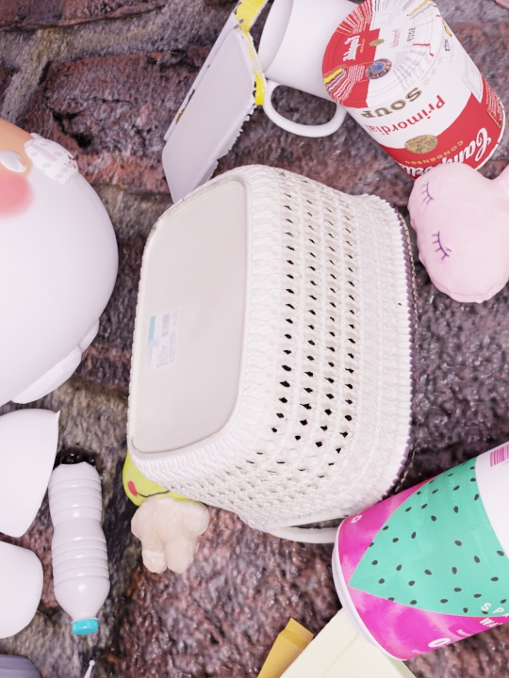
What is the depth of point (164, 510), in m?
0.648
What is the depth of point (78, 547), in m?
0.683
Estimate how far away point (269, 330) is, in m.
0.523
